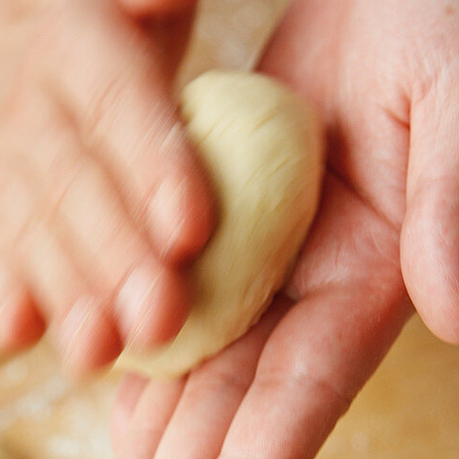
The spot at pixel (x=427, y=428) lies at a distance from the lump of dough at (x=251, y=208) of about 13.1 cm.
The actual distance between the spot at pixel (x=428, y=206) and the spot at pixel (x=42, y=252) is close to 11.2 cm.
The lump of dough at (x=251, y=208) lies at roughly 34.1 cm from the camera.
